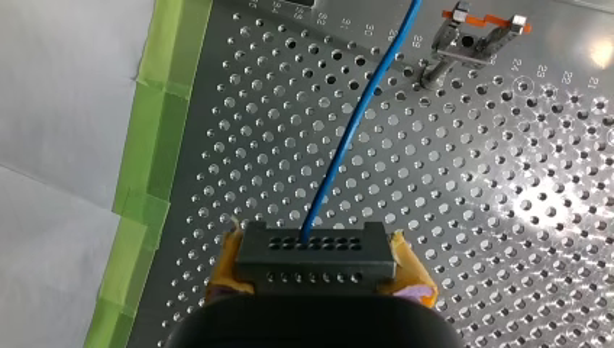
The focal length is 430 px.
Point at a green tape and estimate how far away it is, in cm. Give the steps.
Position in the image: (155, 109)
Opposite edges: (121, 168), (173, 179)
Size in pixels = sqrt((173 - 121)^2 + (179 - 168)^2) = 53 px
Real size: about 5.0 cm
Distance = focal length * real size / size in pixels = 430 * 5.0 / 53 = 40.6 cm
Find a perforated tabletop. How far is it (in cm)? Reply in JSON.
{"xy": [507, 218], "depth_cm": 35.9}
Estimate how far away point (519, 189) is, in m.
0.356
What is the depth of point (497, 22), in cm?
19.7
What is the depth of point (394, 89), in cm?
36.0
